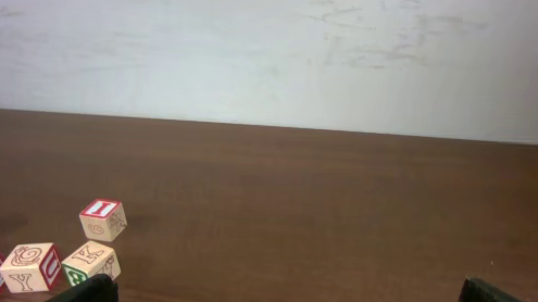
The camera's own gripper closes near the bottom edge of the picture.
**Question:** how far is the picture block @ x=32, y=267 away from the gripper tips
Answer in a sentence.
**Answer:** The straight-line distance between the gripper tips and the picture block @ x=32, y=267 is 286 mm.

